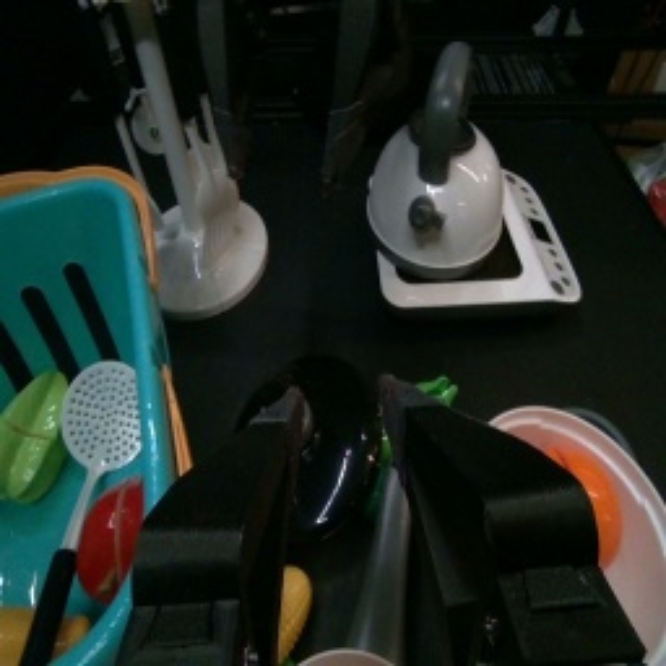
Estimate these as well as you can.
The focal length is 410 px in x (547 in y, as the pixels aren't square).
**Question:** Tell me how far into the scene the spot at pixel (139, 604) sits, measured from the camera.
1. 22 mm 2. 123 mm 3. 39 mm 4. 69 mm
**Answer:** 4

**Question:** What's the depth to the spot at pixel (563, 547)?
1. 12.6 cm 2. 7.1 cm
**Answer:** 2

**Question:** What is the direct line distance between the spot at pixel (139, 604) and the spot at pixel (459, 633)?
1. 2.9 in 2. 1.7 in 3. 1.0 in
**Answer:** 1

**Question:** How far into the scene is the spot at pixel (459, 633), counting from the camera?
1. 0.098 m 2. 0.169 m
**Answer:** 1

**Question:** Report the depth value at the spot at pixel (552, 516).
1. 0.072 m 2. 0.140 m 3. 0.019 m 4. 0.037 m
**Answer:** 1

